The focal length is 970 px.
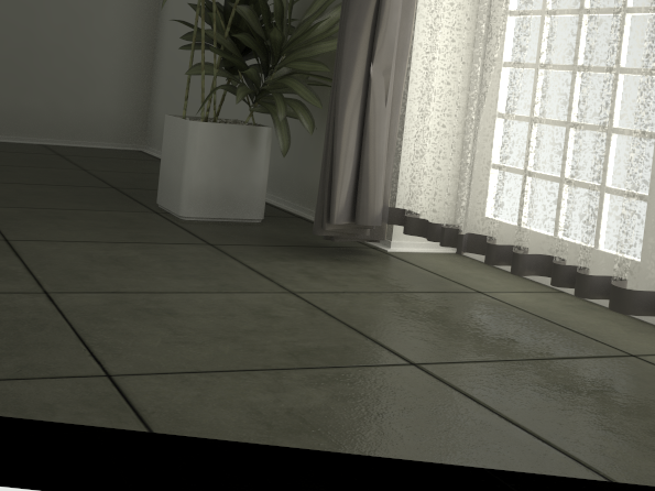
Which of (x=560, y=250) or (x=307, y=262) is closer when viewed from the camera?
(x=560, y=250)

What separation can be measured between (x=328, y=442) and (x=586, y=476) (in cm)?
39

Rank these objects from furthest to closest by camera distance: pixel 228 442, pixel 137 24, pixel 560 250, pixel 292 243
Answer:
pixel 137 24, pixel 292 243, pixel 560 250, pixel 228 442

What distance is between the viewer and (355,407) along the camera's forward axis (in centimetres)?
170

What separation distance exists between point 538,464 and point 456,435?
0.14m

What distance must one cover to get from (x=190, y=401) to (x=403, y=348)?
61 cm

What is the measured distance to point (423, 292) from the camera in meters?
2.69

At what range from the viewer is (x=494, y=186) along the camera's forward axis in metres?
2.63

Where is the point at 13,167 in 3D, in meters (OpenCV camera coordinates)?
(-1.43, -0.35, 4.39)

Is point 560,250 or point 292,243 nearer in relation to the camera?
point 560,250

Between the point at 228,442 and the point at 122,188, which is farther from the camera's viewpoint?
the point at 122,188

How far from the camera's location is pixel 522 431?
5.51ft

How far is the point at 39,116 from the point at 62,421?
4428mm

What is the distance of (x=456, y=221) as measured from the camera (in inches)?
113

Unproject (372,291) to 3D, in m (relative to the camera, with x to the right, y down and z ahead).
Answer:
(0.12, 0.12, 2.63)

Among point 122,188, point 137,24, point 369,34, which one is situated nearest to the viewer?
point 369,34

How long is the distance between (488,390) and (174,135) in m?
1.98

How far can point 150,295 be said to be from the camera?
2.31 metres

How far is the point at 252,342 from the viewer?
2.01m

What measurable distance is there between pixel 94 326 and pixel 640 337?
1.32 meters

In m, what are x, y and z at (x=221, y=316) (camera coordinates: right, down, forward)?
(-0.24, 0.16, 2.19)

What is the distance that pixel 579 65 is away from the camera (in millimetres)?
2459

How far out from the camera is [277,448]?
1749 mm
